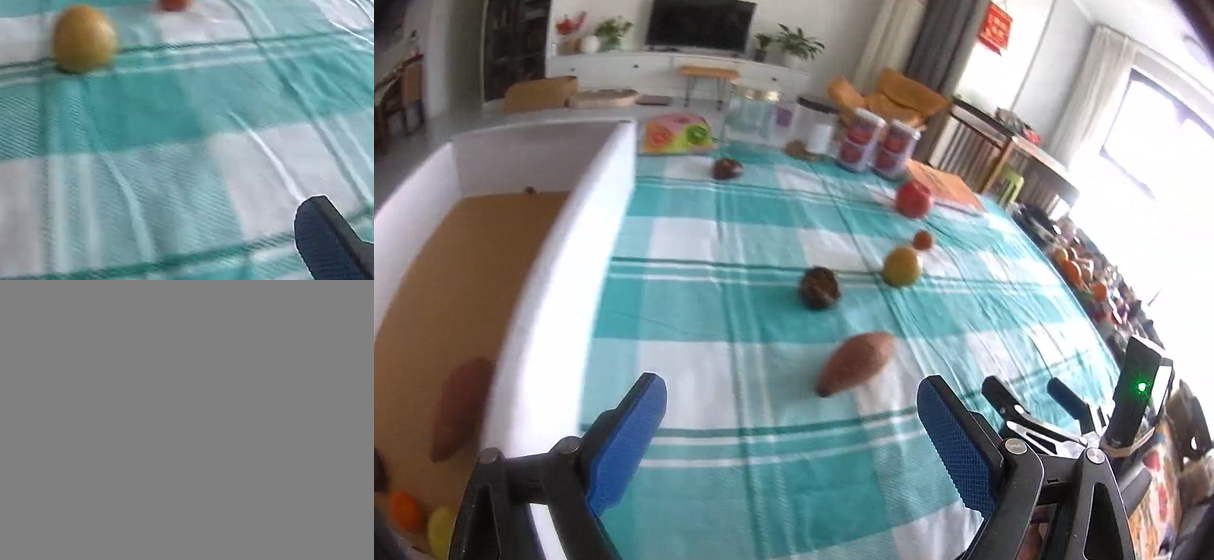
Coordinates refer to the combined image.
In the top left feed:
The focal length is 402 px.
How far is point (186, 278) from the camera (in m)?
0.170
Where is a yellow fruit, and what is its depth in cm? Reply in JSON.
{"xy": [83, 37], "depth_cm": 27.0}
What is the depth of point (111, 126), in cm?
25.0
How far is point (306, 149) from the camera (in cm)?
23.1
